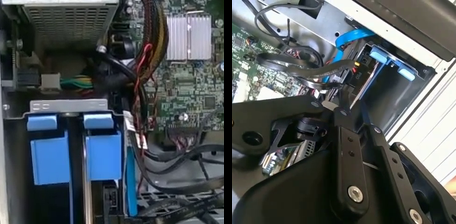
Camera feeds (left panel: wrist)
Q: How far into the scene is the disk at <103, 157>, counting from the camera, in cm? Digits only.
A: 19.1
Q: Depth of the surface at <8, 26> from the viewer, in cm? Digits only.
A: 19.6
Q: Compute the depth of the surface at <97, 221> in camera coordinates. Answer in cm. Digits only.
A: 19.6
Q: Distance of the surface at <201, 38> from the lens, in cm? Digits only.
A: 33.3
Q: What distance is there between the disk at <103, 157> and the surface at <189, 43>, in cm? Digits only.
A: 18.7
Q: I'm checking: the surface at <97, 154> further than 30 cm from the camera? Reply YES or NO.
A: NO
